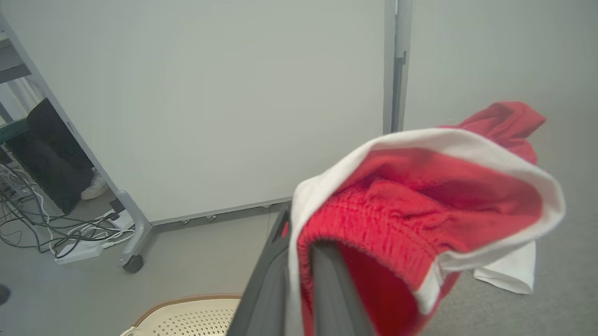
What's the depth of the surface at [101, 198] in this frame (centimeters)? 139.2 centimeters.
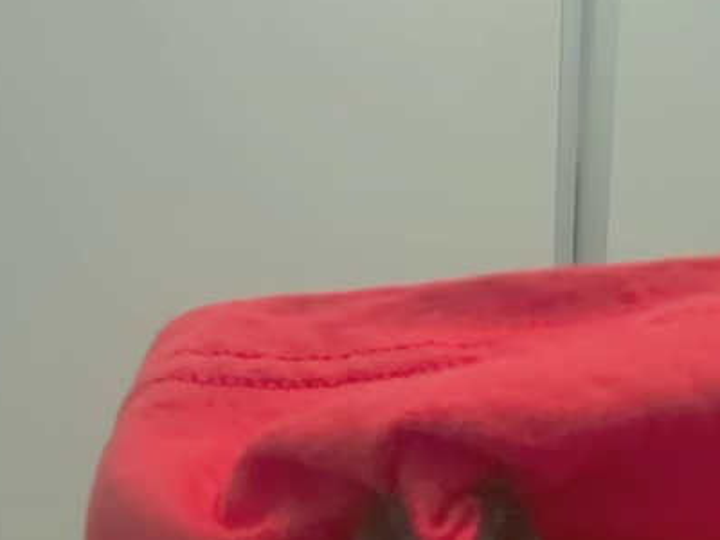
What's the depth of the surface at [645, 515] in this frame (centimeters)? 9.1 centimeters.
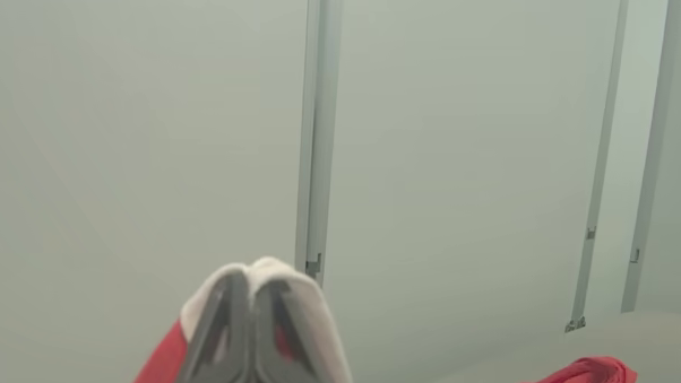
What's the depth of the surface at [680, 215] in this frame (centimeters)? 150.6 centimeters.
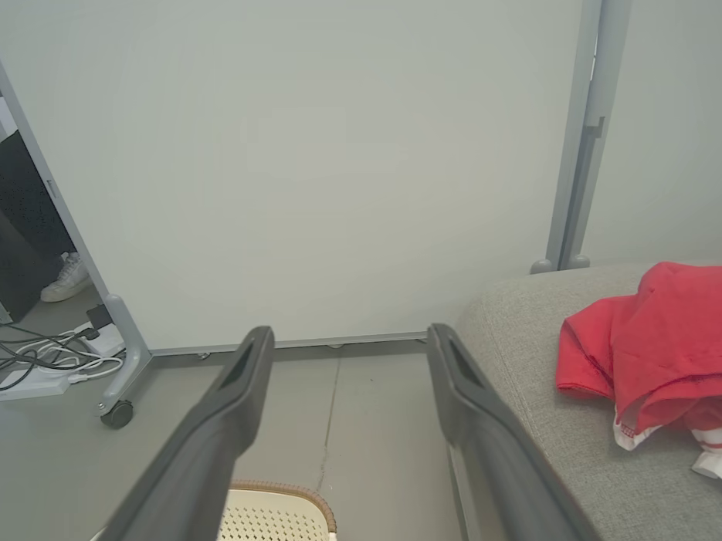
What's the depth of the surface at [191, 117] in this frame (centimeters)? 68.4 centimeters.
